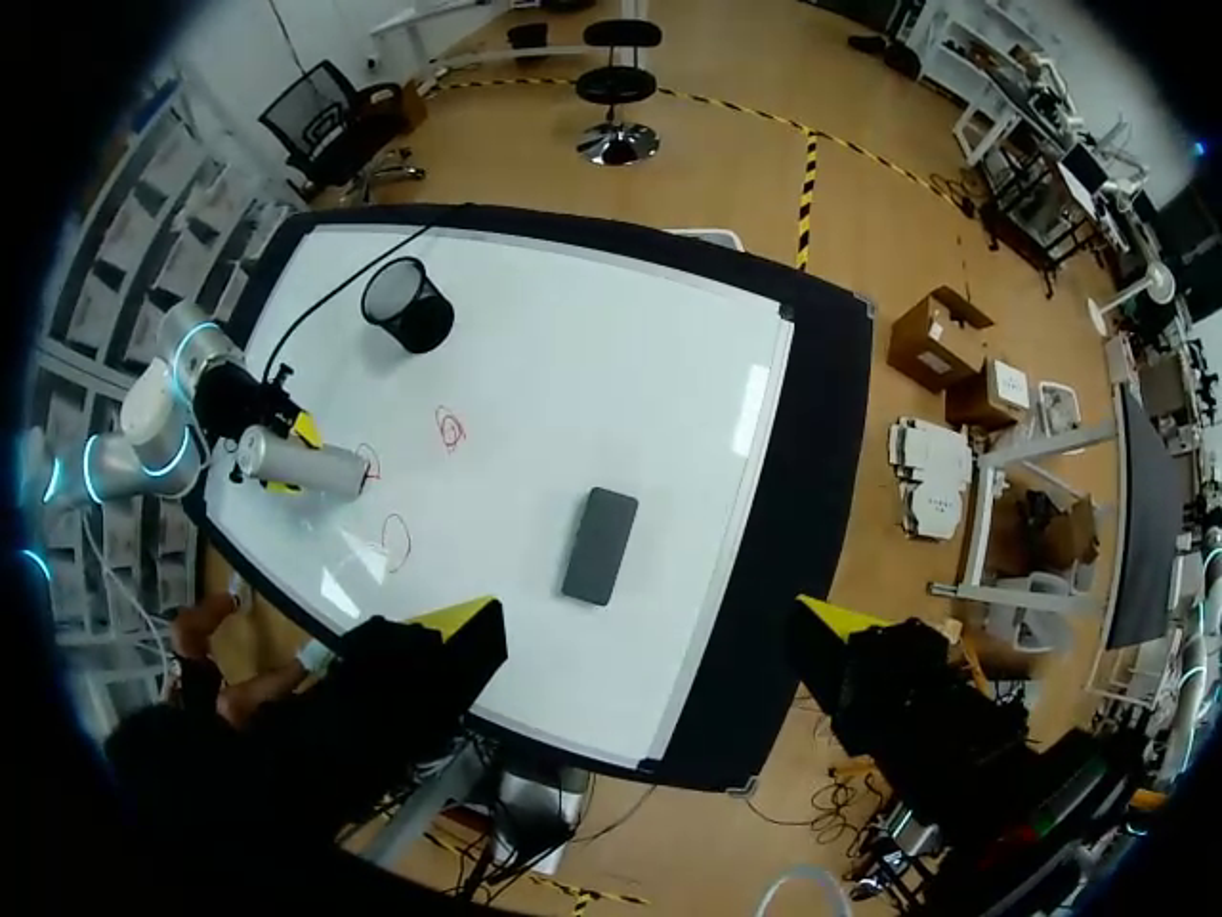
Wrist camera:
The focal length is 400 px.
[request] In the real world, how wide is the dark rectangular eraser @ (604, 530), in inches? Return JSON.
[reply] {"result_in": 2}
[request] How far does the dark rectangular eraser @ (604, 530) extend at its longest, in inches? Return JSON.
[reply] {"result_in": 4}
